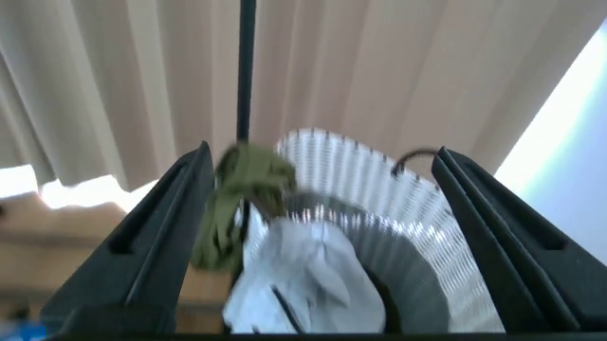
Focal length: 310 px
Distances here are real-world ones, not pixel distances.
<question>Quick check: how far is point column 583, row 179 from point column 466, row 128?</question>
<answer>12.3 inches</answer>
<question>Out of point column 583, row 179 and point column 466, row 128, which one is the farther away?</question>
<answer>Point column 466, row 128</answer>
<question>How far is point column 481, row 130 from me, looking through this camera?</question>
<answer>35.0 inches</answer>
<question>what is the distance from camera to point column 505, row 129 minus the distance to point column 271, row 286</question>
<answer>19.8 inches</answer>
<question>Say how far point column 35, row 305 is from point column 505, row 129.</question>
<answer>49.1 inches</answer>
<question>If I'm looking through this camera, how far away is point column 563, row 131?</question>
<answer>28.5 inches</answer>
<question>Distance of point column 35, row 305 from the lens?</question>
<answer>26.7 inches</answer>
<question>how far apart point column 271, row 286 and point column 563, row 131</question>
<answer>31.5 inches</answer>
